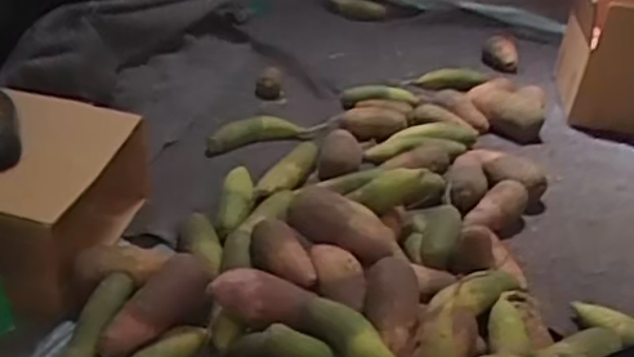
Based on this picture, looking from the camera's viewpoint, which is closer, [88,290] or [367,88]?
[88,290]

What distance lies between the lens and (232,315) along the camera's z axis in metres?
1.020

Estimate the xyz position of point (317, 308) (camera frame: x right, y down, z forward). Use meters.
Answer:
(0.001, 0.176, 0.994)

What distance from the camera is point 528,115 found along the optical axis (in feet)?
5.878

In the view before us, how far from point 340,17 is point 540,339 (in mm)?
1548

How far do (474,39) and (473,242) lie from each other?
4.302ft

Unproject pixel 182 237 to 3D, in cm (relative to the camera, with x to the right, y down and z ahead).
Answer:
(-22.7, 10.0, 124.0)

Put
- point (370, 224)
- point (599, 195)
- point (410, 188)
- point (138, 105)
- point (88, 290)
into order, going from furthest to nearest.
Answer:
1. point (138, 105)
2. point (599, 195)
3. point (410, 188)
4. point (370, 224)
5. point (88, 290)

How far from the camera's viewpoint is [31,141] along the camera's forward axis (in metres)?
1.153

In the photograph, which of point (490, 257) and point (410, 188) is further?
point (410, 188)

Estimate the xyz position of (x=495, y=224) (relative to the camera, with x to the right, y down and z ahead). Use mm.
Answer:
(323, 86, 1364)

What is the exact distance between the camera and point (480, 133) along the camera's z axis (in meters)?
1.695

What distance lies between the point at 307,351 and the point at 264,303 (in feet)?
0.411

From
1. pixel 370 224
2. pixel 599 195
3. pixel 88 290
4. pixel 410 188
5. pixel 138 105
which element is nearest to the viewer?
pixel 88 290

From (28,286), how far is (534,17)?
79.41 inches

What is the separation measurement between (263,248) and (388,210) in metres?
0.280

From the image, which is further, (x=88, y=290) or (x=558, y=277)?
(x=558, y=277)

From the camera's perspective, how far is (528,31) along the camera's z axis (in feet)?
7.880

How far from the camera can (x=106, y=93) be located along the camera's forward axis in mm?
1764

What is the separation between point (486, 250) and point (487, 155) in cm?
40.2

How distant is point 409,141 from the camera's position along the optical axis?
5.170ft

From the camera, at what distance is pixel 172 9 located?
6.283 feet

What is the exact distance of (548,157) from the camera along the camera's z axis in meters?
1.579
